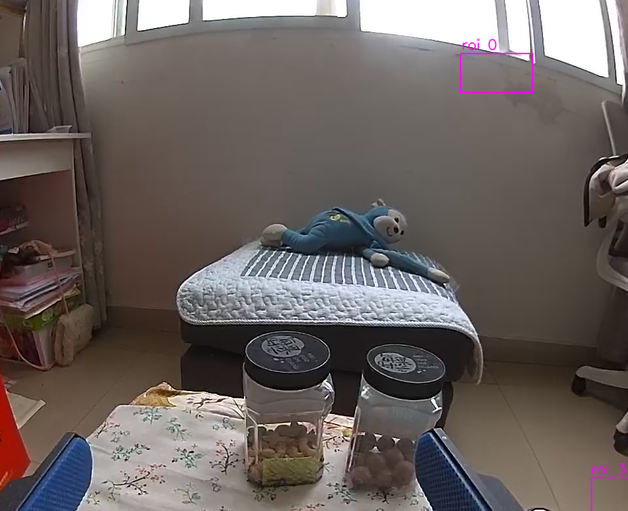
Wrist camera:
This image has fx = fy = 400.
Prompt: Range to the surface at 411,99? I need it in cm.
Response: 117.5

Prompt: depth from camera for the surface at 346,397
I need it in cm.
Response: 72.5

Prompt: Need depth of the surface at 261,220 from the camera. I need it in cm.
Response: 128.1

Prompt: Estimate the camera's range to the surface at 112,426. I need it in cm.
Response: 48.3

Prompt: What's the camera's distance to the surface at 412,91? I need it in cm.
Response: 117.0

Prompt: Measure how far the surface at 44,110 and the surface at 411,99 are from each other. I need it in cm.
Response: 117.4

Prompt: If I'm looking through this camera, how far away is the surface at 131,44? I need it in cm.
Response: 116.1

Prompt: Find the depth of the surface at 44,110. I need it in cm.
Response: 107.2

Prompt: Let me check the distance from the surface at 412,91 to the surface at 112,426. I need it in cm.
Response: 118.3

